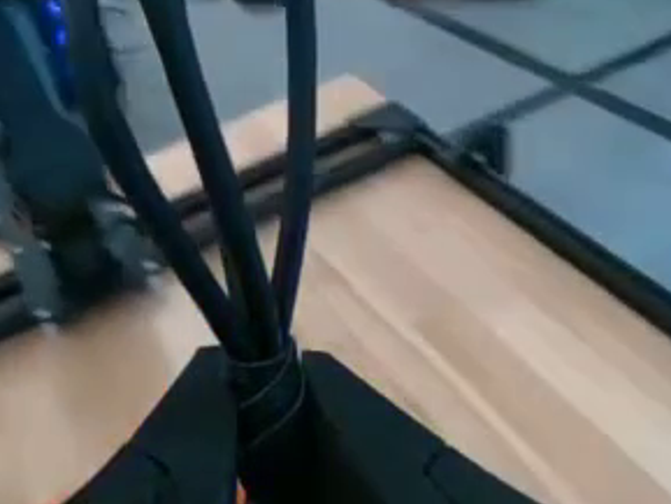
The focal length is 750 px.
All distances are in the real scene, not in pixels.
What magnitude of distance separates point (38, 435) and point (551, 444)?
0.386 m

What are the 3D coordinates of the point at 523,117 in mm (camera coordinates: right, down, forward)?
(536, -396, 2353)

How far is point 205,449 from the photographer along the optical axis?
0.073 meters

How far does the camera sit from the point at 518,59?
8.573ft

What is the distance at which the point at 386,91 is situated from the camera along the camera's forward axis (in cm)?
254.2

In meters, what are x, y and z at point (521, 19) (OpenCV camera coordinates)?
(0.634, -0.817, 2.811)

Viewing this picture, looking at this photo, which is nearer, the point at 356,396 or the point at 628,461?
the point at 356,396

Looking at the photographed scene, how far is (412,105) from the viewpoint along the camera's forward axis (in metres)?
2.470

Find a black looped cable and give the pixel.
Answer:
(212, 145)

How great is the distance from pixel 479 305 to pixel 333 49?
7.462ft

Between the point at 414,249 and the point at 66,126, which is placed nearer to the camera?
the point at 66,126

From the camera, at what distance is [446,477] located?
7.1cm

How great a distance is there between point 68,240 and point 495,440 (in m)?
0.387

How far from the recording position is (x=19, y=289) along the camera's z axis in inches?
27.32

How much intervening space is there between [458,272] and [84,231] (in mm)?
331

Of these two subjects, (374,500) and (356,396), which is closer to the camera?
(374,500)

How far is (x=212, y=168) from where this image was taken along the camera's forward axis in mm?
105

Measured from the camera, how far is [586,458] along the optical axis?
1.785ft
